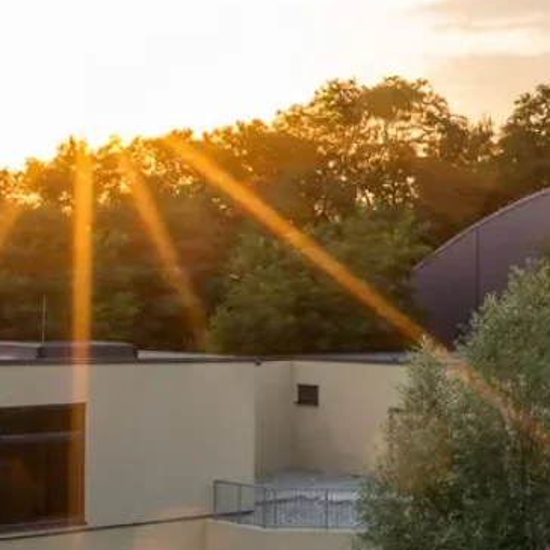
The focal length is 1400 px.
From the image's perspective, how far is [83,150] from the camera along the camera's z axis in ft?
162

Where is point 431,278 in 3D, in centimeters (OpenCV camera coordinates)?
(400, 9, 3667)

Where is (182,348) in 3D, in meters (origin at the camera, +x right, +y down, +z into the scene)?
(-2.72, 2.14, 40.80)

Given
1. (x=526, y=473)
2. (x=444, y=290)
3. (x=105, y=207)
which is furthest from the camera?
(x=105, y=207)

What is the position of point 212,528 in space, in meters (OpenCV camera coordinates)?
(-1.08, 4.33, 24.10)

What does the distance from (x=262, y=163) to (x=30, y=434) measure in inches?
1346

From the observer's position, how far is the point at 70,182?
4867cm

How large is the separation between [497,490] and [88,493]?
7.70 m

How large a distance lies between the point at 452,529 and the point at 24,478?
7560mm

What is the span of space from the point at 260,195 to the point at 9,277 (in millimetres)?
16131

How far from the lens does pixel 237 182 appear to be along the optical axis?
54.2 metres

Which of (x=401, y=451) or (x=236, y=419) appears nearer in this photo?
(x=401, y=451)

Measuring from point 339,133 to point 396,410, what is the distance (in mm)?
38153

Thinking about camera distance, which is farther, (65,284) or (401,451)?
(65,284)

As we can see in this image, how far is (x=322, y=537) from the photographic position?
2289 centimetres

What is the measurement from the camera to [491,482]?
17389 mm

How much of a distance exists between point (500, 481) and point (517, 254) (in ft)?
57.7

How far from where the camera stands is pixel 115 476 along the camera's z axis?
2291 centimetres

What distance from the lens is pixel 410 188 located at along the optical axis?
5613cm

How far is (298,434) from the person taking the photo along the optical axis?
3092 centimetres

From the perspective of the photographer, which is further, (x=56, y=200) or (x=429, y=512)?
(x=56, y=200)

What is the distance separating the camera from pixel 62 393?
73.3ft

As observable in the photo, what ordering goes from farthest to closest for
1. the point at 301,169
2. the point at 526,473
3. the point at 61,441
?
the point at 301,169
the point at 61,441
the point at 526,473
